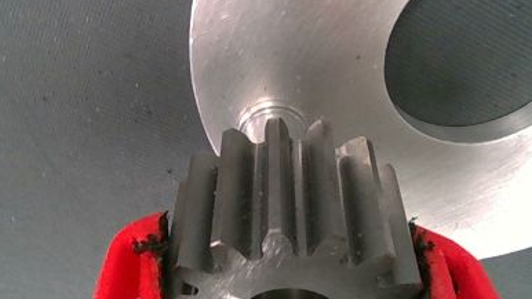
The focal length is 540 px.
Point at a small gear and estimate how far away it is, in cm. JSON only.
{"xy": [292, 243], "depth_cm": 7.8}
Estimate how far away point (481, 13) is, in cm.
12.7
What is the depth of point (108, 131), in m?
0.143
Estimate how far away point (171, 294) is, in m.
0.083
